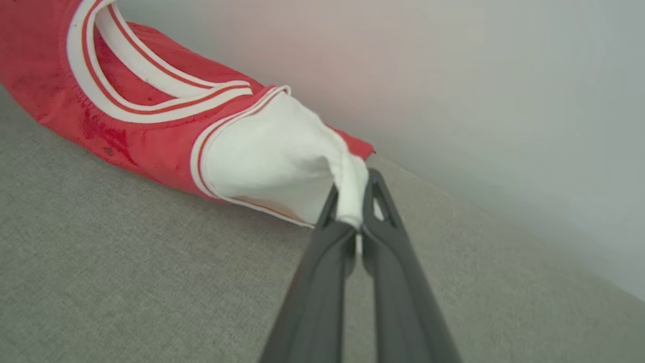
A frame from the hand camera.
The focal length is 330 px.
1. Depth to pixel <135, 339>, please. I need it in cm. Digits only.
20.1
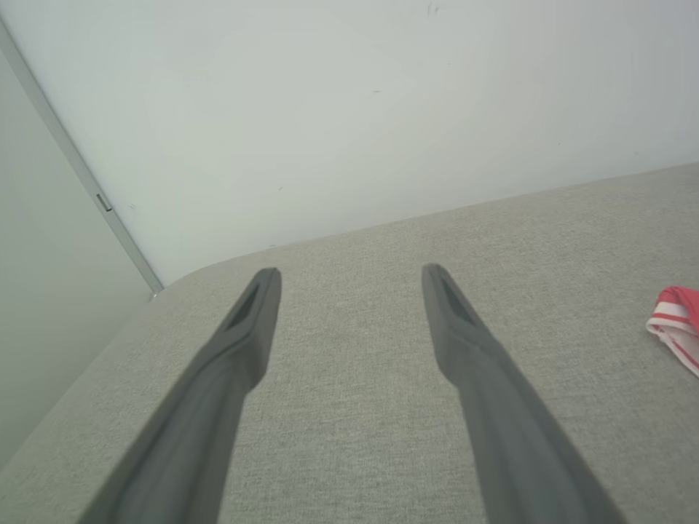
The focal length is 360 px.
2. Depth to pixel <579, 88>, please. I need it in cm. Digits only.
53.2
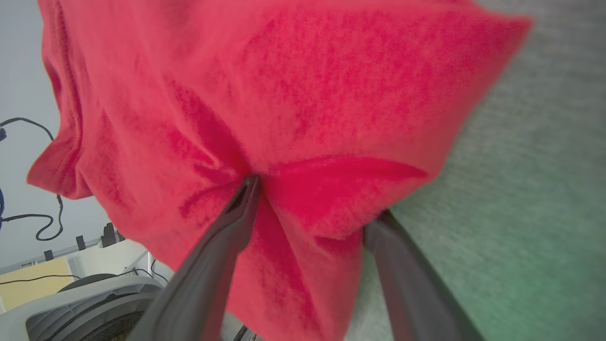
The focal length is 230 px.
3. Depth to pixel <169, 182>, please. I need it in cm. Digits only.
13.9
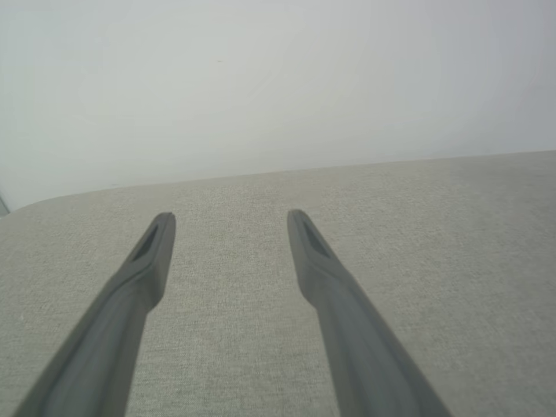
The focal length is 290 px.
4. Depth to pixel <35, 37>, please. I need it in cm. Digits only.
44.1
